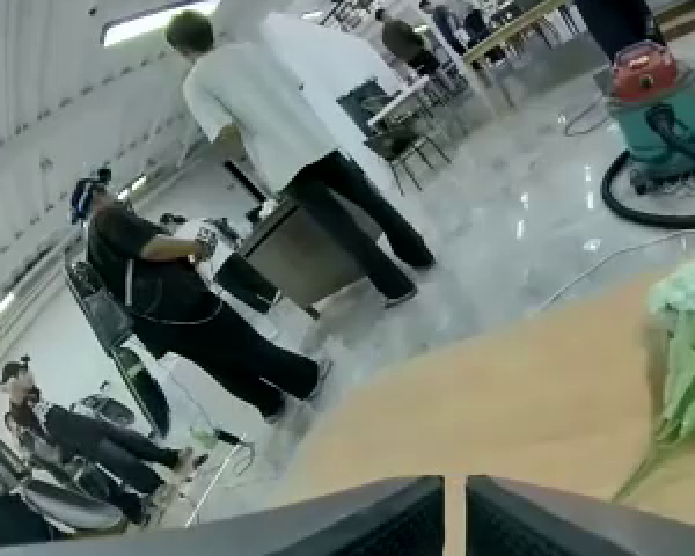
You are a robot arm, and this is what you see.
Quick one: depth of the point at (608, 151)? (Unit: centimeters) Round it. About 130 cm.
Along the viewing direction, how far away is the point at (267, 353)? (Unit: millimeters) The camera is 1788 mm from the point at (267, 353).
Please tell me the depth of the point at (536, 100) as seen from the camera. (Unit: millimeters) Around 2697 mm.
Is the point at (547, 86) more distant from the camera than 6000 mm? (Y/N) N
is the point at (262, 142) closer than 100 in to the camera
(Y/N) Y
